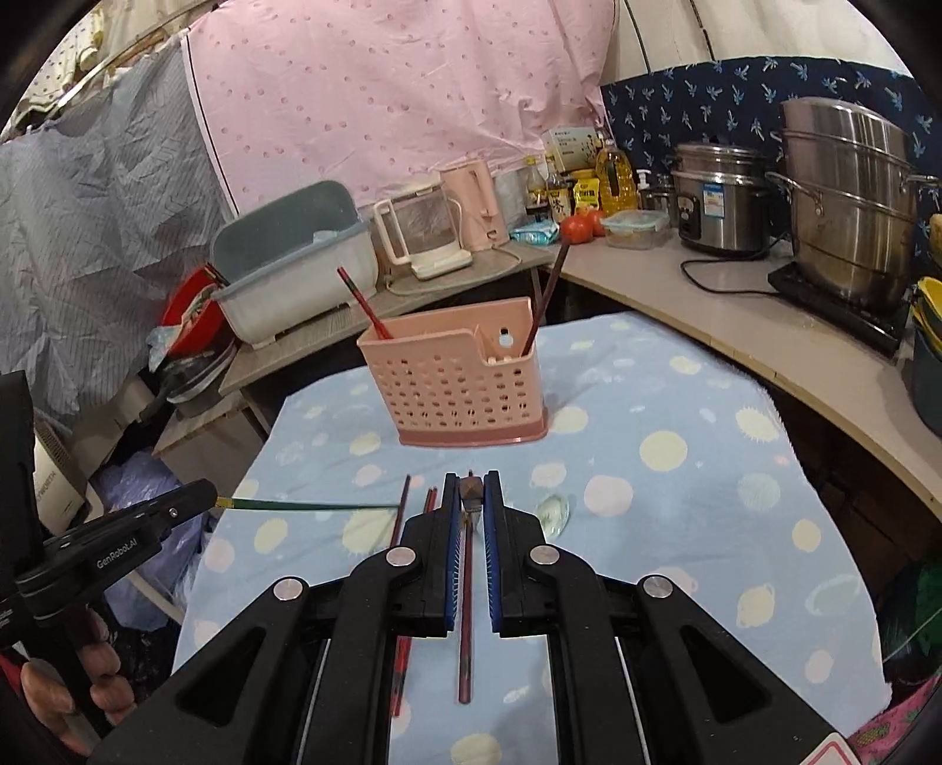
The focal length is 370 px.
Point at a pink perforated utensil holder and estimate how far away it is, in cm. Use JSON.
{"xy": [453, 383], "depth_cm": 37.9}
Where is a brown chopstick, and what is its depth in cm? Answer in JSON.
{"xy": [466, 608], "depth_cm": 26.0}
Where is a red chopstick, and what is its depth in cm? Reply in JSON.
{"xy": [362, 303], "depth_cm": 41.0}
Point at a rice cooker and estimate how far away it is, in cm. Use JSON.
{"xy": [717, 199], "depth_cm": 55.6}
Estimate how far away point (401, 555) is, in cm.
7.6
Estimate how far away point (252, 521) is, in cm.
39.2
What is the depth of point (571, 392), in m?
0.457
